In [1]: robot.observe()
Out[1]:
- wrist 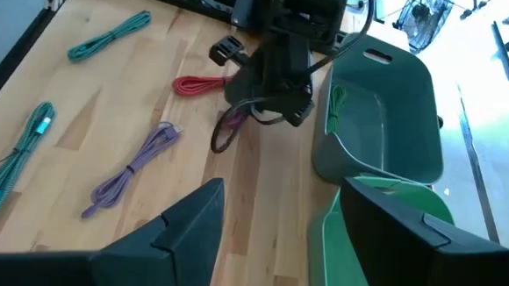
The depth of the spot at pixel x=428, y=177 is 43.8 cm.
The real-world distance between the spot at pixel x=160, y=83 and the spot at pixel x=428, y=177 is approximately 47.0 cm.
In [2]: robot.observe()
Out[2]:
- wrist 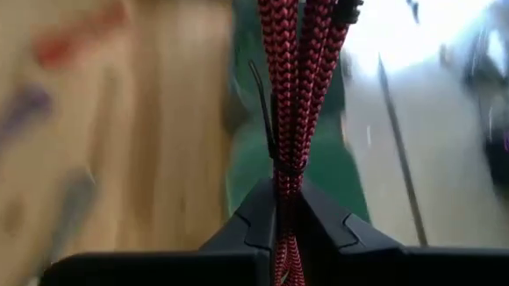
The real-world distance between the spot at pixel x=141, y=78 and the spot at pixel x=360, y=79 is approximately 187.7 cm.
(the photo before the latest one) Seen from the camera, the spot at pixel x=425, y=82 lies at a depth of 53.1 cm.
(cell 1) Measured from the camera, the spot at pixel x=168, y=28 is 56.2 cm away.
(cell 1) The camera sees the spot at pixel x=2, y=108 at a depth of 41.6 cm.
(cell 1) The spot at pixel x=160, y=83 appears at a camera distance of 50.4 cm.
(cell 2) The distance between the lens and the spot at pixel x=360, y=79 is 203.6 cm.
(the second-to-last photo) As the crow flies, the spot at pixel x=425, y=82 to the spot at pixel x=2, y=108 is 70.0 cm.
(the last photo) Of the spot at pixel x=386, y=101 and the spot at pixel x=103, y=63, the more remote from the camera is the spot at pixel x=386, y=101.
